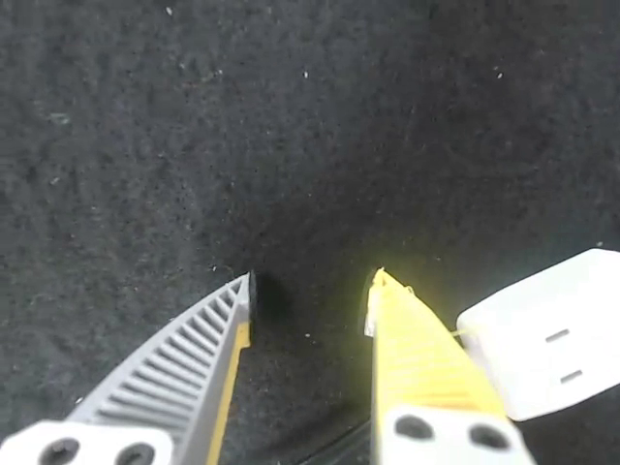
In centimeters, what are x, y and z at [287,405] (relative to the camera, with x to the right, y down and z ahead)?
(-0.3, 5.1, 12.4)

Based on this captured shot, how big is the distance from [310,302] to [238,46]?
0.227 ft

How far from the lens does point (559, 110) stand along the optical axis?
4.65 inches

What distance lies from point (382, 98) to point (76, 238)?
0.087 metres

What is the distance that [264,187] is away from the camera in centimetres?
11.6

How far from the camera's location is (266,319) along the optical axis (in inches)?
4.75

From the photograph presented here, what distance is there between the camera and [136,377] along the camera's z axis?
8.6 centimetres

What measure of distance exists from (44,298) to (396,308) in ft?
0.295

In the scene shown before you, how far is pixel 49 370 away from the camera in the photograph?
0.118 meters

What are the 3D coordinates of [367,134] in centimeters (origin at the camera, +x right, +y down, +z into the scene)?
(1.8, -2.4, 11.6)

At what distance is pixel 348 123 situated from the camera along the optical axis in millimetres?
115

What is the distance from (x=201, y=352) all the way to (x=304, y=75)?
2.81 inches

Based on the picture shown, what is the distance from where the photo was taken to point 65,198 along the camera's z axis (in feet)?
0.368

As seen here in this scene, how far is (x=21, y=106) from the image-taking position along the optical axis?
108 millimetres

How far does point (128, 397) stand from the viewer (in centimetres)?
8.0

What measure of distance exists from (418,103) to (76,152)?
0.088 m

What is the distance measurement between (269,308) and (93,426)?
2.21 inches

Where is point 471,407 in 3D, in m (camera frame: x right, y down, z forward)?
(0.030, 0.031, 0.076)
